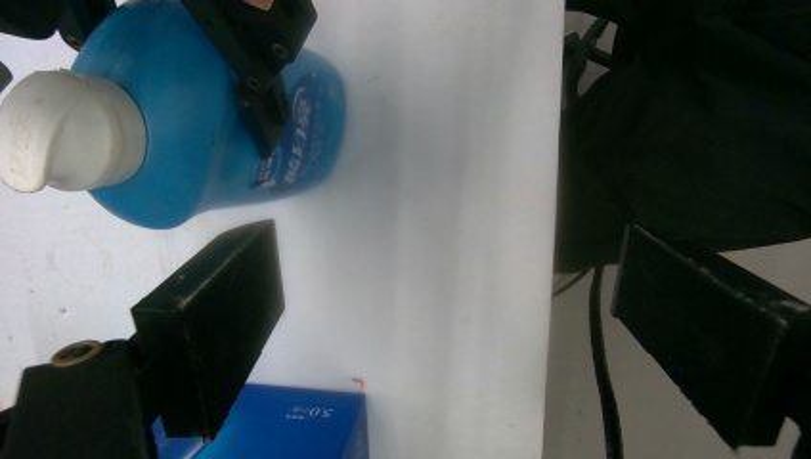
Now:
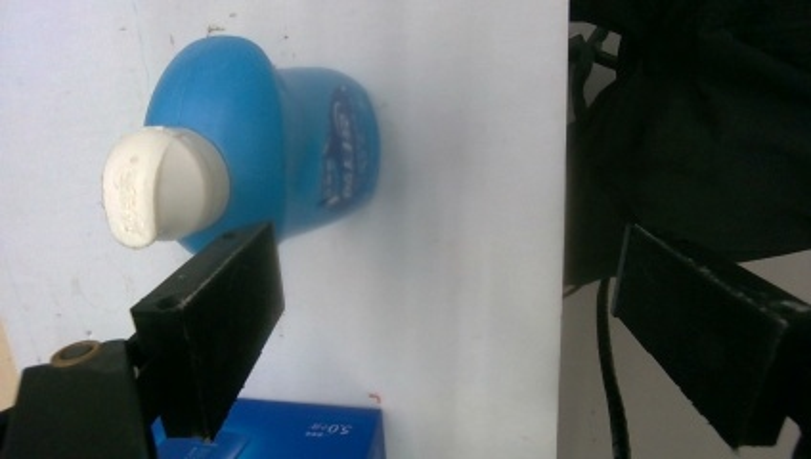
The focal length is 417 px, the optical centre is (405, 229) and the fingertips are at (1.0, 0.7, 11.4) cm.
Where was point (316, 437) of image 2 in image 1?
[296, 419]
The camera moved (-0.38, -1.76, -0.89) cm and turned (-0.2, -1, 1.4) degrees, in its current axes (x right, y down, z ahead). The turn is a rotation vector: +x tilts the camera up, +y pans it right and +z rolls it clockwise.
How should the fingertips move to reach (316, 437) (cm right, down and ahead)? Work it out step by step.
In image 1: (296, 419)
Lens distortion: small
With the camera's turn undone = (296, 419) rotated by (0.2, 1, -1.4) degrees = (309, 419)
Parallax in y = 419 − 437 = -18 px
Pixels from centre = 419 − 229 = 190 px
Depth = (focal length × move down − pixels from centre × move ahead) ÷ parallax = (417 × (-1.76) − 190 × (-0.89)) ÷ (-18) = (-733.92 − (-169.1)) ÷ (-18) = -564.82 ÷ (-18) = 31.4 cm
Right of the camera = (x − centre x) × depth ÷ focal length = (316 − 405) × 31.4 ÷ 417 = -6.7 cm
Down from the camera = (y − centre y) × depth ÷ focal length = (437 − 229) × 31.4 ÷ 417 = 15.7 cm
Offset = (right, down, depth) − fingertips = (-6.7, 15.7, 31.4) − (1.0, 0.7, 11.4) = (-7.7, 15.0, 20.0) cm
Between the fingers? no
